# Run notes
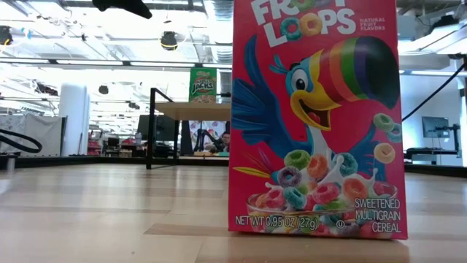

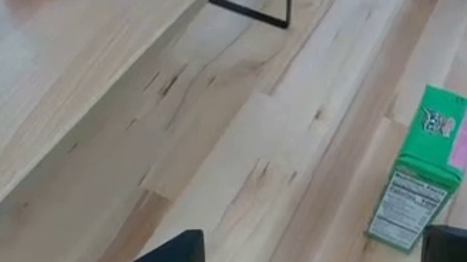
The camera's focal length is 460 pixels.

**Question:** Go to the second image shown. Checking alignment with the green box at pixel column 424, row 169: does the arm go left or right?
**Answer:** The answer is right.

